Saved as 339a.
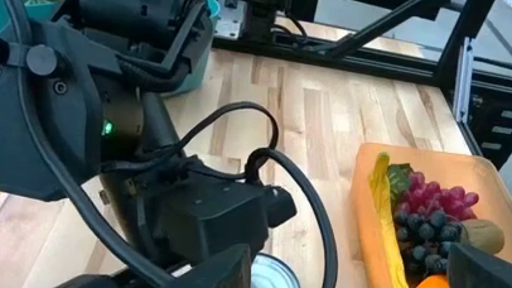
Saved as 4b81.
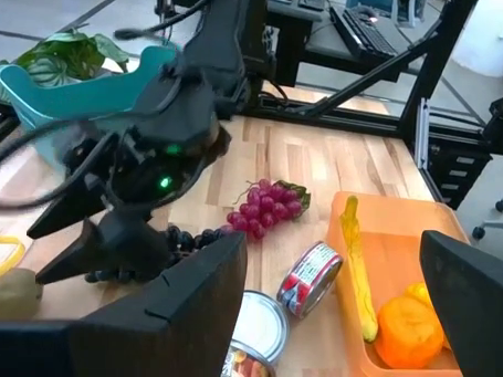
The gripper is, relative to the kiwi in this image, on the right.
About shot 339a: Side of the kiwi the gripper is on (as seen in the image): left
